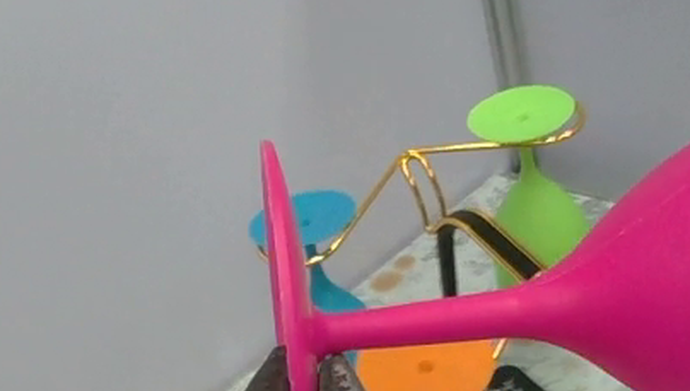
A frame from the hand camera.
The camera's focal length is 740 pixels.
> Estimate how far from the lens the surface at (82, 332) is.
691 millimeters
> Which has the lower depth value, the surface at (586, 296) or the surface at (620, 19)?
The surface at (586, 296)
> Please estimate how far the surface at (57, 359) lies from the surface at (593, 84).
702 millimeters
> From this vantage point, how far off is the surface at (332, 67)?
832 millimeters
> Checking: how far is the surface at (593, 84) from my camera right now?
940 millimeters
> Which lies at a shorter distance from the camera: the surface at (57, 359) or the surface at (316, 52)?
The surface at (57, 359)
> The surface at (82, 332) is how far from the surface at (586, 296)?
638 millimeters
